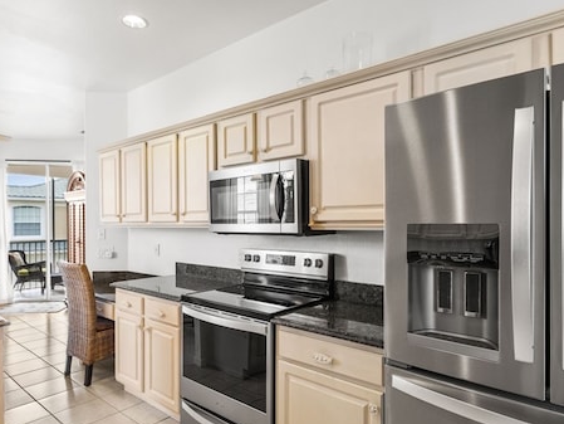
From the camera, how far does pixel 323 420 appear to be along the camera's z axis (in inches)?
68.6

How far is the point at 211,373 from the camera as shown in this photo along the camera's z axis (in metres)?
2.21

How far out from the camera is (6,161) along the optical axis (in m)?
6.45

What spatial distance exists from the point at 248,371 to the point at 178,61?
271 centimetres

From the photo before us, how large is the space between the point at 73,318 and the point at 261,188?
7.33 ft

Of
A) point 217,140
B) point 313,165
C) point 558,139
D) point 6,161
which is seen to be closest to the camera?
point 558,139

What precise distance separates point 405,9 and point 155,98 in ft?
8.43

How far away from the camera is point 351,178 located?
2.03 meters

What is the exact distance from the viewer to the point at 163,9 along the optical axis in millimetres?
2581

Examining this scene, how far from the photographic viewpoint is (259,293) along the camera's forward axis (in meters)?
2.51

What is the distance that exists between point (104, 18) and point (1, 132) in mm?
4660

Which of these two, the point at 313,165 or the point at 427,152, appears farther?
the point at 313,165

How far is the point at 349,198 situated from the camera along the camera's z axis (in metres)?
2.04

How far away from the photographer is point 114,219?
3.62 meters

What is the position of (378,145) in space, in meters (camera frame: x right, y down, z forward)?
(0.48, -0.33, 1.93)

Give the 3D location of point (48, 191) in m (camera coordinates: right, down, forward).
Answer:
(-4.12, -0.35, 6.56)

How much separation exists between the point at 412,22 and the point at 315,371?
1.93 meters

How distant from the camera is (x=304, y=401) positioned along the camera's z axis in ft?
5.95

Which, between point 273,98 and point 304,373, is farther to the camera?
point 273,98

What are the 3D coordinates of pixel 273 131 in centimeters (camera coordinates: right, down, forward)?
(-6, -50, 239)

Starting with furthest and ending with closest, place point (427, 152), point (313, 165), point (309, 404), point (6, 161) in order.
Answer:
point (6, 161) > point (313, 165) > point (309, 404) > point (427, 152)

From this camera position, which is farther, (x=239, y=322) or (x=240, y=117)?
(x=240, y=117)

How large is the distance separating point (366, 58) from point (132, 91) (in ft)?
9.32
